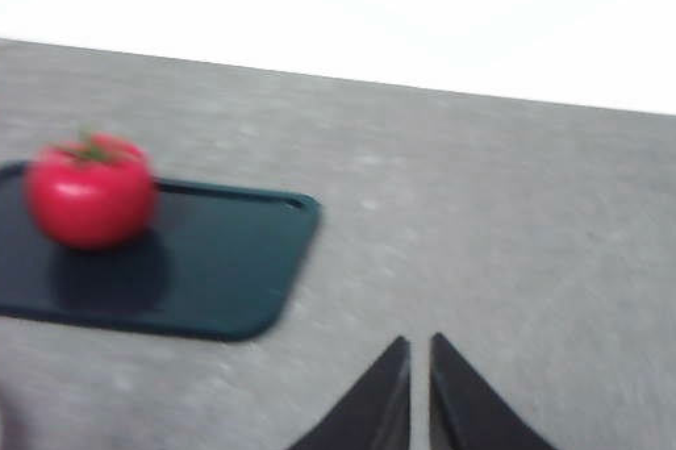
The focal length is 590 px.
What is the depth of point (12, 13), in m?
0.73
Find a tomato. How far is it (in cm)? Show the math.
Pixel: (92, 191)
Endpoints: (74, 143), (109, 246)
Apparent size = √((109 − 74)² + (246 − 143)²) = 109 px
Actual size ≈ 7.3 cm
Depth = focal length × actual size ÷ apparent size = 590 × 7.3 ÷ 109 = 39.5 cm
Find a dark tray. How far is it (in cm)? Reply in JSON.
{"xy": [212, 273], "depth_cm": 40.3}
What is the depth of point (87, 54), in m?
0.72
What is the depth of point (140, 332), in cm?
35.8
